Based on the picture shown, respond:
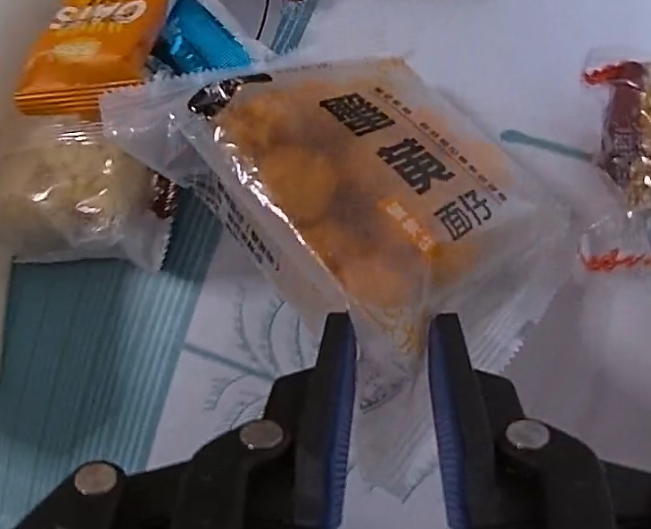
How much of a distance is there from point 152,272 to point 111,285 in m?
0.020

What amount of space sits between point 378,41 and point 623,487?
0.186m

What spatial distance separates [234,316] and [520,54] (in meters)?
0.150

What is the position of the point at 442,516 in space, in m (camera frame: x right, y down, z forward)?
(0.039, 0.092, 0.179)

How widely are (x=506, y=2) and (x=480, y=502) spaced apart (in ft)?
0.647

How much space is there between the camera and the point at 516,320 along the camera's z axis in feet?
0.480

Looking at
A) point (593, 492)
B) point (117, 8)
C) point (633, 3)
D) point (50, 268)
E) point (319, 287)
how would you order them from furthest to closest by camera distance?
point (50, 268) > point (633, 3) > point (117, 8) > point (319, 287) > point (593, 492)

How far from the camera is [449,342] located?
107 millimetres

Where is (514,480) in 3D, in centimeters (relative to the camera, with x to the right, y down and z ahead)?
(2.7, 3.3, 7.4)

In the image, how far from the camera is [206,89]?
5.44 inches

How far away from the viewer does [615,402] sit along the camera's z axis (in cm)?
17.2

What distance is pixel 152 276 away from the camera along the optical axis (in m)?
0.211

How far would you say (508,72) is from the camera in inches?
7.62

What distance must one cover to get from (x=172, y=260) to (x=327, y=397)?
0.135 metres

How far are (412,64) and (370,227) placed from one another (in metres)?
0.101

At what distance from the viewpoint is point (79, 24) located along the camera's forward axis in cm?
15.9

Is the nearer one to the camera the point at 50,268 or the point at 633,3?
the point at 633,3

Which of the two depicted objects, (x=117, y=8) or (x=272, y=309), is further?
(x=272, y=309)

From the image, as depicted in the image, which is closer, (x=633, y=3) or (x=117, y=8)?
(x=117, y=8)

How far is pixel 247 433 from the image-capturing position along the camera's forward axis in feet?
0.273

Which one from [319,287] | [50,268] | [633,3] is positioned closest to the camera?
[319,287]

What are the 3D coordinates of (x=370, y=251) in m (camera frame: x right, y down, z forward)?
(0.011, -0.003, 0.128)

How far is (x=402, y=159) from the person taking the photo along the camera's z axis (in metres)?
0.142
